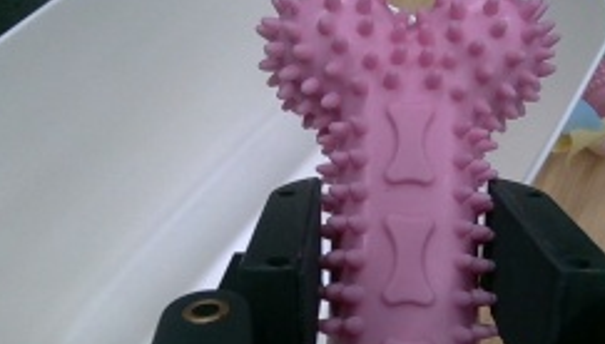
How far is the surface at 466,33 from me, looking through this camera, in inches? About 3.6 inches.
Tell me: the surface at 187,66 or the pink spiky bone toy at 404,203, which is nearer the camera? The pink spiky bone toy at 404,203 sits closer.
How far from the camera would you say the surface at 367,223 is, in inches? The camera is 3.2 inches from the surface at 367,223.
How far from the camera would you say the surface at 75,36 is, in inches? It's roughly 9.1 inches from the lens.
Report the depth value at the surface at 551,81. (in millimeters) 240 millimeters or so.
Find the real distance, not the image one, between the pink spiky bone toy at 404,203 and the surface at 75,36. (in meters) Best guess: 0.193 meters.
